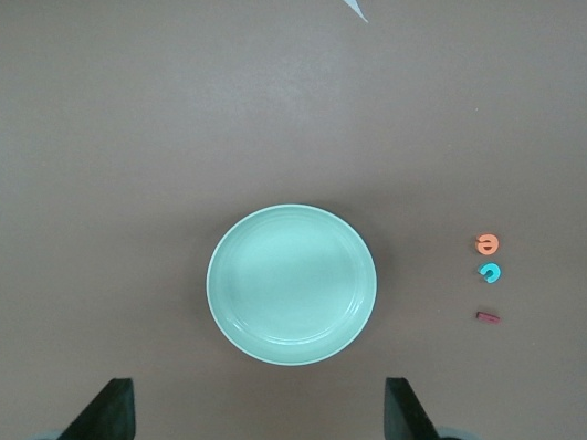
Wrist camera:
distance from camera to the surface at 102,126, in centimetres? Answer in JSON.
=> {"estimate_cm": 48.3}
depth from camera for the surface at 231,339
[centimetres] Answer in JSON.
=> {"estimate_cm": 50.3}
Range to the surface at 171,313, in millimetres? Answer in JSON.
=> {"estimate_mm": 527}
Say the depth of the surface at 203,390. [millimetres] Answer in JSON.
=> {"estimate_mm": 547}
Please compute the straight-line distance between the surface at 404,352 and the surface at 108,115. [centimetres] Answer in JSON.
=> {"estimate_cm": 45.6}
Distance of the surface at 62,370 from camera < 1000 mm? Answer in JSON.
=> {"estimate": true}
